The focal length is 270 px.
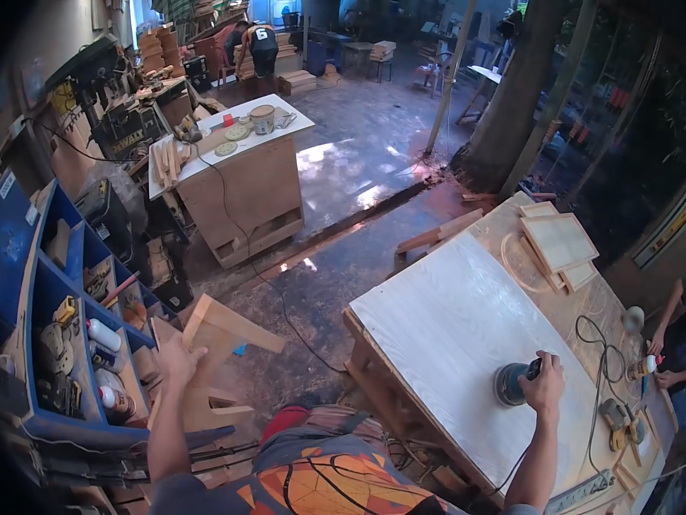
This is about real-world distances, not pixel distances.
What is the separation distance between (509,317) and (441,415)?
350 mm

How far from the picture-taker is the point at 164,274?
1253 mm

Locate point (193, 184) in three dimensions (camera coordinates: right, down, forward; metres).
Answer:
(-0.697, -0.327, 1.047)

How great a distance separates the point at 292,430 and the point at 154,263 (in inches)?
52.37

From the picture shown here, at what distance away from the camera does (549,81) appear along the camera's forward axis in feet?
4.338

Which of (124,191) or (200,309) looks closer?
(200,309)

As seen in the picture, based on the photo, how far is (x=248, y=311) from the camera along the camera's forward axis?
62.01 inches

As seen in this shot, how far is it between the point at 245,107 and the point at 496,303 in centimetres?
157.5

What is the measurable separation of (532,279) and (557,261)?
12.6 cm

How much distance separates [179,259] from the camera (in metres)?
1.611

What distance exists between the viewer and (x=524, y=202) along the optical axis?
3.167 feet

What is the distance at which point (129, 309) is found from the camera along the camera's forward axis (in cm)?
93.0

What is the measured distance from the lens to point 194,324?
0.483 meters

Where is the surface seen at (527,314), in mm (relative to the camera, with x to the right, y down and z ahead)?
(559, 179, 652)

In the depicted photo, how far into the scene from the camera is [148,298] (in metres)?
1.131

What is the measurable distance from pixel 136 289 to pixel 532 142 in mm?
2953

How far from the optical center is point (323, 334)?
5.070 feet

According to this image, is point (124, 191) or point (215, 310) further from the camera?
point (124, 191)

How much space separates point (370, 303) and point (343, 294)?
0.953 m

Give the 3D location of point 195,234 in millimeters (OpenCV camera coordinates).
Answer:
(-1175, -176, 1866)
